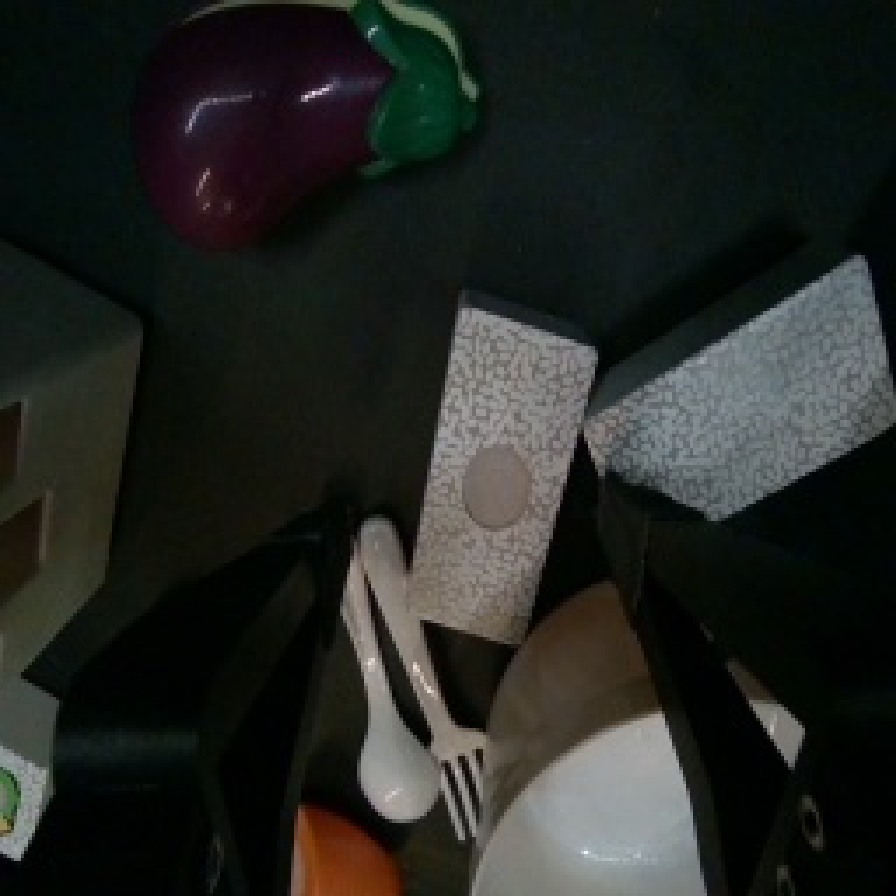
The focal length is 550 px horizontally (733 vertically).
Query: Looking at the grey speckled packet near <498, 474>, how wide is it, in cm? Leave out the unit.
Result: 3.6
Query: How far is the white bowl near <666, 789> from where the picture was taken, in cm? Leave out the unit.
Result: 19.2
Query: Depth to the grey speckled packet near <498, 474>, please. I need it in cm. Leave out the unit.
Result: 14.8
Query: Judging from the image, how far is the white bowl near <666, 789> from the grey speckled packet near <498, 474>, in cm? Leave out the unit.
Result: 11.5
